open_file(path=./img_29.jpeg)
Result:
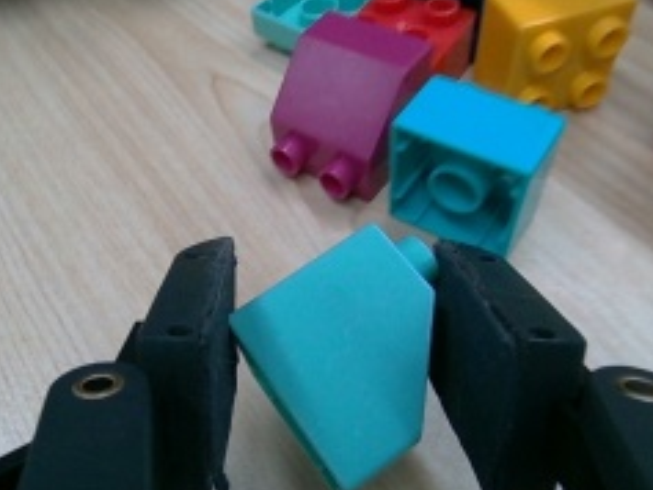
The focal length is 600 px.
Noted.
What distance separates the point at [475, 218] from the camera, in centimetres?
~14.7 centimetres

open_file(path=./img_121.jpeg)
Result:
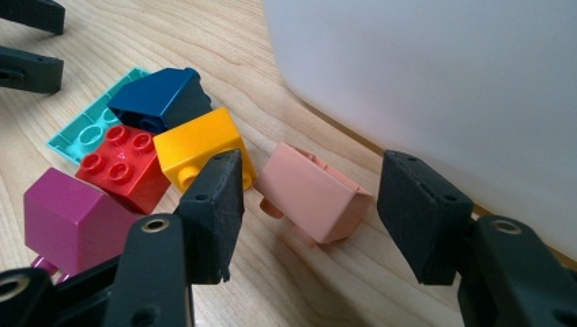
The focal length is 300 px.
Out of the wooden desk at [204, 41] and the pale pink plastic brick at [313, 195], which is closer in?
The pale pink plastic brick

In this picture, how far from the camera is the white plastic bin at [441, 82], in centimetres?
~8.0 centimetres

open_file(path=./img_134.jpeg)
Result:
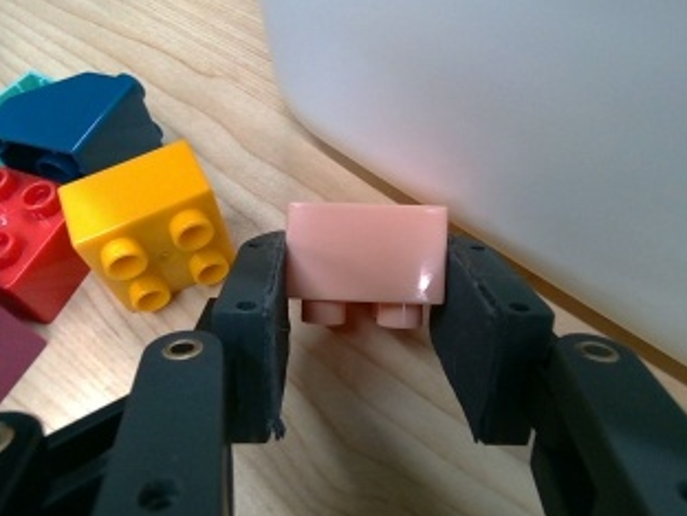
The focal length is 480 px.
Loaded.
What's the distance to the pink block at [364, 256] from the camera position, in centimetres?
~9.0 centimetres

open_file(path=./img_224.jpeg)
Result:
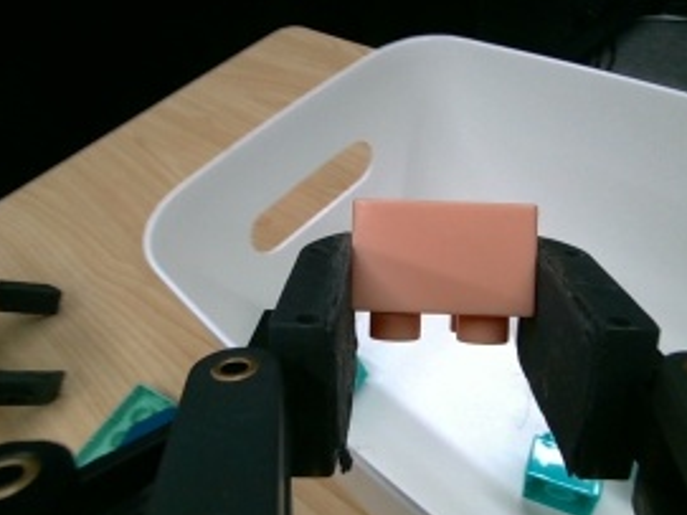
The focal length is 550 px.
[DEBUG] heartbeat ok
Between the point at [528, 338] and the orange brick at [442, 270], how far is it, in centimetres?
~2.0 centimetres

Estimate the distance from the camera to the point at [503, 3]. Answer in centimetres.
~130.7 centimetres

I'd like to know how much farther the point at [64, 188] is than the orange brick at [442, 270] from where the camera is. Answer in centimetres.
~43.6 centimetres

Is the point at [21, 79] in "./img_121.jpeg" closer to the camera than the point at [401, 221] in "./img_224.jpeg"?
No

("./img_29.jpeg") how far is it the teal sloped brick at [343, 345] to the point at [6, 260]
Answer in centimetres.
~11.2 centimetres

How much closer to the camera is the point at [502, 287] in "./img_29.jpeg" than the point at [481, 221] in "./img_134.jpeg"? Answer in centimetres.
2.8 centimetres

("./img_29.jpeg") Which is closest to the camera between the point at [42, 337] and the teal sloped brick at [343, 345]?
The teal sloped brick at [343, 345]

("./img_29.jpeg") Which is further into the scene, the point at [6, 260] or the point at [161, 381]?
The point at [6, 260]

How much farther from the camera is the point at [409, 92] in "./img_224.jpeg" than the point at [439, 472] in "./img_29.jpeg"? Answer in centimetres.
17.2 centimetres

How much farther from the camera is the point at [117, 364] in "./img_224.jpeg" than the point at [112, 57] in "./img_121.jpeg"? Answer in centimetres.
16.5 centimetres

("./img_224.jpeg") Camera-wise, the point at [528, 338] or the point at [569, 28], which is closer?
The point at [528, 338]

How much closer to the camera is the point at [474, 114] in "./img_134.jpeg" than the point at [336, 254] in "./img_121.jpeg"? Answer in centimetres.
2.2 centimetres

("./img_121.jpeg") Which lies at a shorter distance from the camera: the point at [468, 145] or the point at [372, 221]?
The point at [468, 145]

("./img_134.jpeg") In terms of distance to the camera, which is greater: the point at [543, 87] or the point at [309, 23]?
The point at [309, 23]

